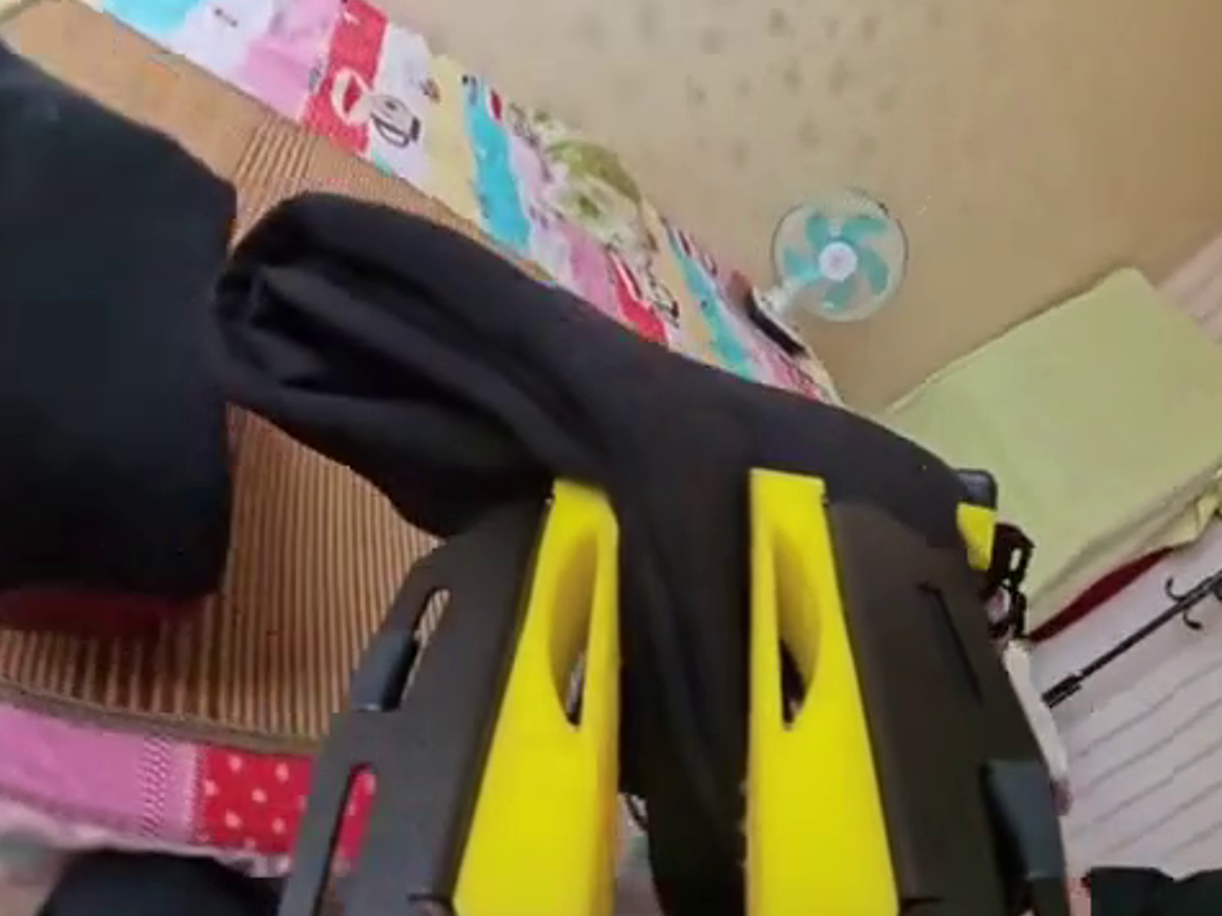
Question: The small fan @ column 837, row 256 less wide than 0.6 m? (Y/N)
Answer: Y

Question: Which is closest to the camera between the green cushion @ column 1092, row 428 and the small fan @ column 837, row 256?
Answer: the small fan

